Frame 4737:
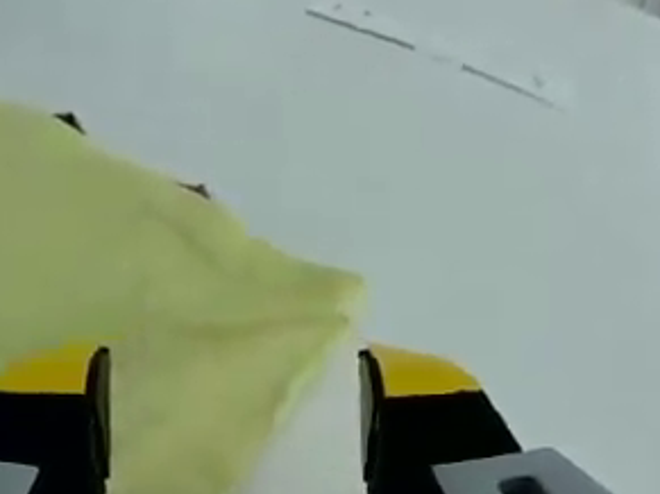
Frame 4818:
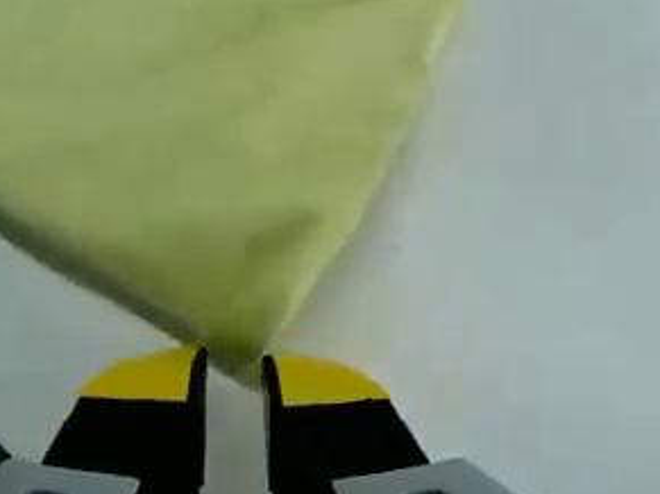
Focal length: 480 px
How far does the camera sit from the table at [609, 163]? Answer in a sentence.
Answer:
Measured from the camera, the table at [609, 163] is 15.5 cm away.
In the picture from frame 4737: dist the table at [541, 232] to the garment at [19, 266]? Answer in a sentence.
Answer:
The table at [541, 232] and the garment at [19, 266] are 32.1 cm apart.
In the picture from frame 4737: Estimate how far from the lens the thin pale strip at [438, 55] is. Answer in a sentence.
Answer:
The thin pale strip at [438, 55] lies at roughly 44.7 cm from the camera.
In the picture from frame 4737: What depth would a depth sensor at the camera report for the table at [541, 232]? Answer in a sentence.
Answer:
Looking through the camera, the table at [541, 232] is about 30.7 cm away.
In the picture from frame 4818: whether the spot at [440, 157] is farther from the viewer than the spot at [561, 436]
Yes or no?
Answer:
yes
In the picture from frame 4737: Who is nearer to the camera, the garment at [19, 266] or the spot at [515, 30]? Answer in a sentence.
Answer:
Of the garment at [19, 266] and the spot at [515, 30], nearest the camera position is the garment at [19, 266].
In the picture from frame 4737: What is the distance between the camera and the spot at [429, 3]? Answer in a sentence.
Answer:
Looking through the camera, the spot at [429, 3] is about 54.1 cm away.
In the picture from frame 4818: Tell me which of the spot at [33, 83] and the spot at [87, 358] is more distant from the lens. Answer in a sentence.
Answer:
From the camera's viewpoint, the farther of the spot at [33, 83] and the spot at [87, 358] is the spot at [33, 83].
